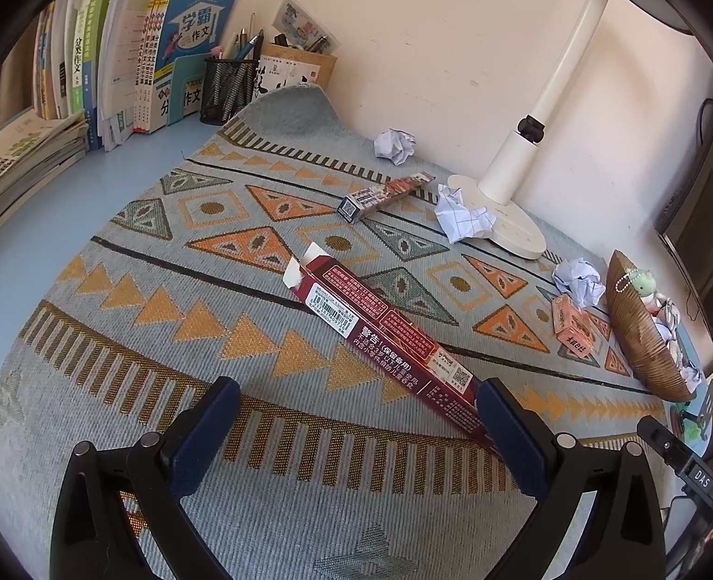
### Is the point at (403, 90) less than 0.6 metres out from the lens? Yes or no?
yes

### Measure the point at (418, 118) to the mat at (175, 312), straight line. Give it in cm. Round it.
roughly 39 centimetres

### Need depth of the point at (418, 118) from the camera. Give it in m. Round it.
Depth: 0.35 metres.

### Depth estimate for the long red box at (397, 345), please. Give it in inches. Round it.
Maybe 5 inches.

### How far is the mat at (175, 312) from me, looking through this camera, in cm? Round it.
Maybe 13 centimetres.

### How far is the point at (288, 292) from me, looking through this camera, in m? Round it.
It's roughly 0.16 metres from the lens.

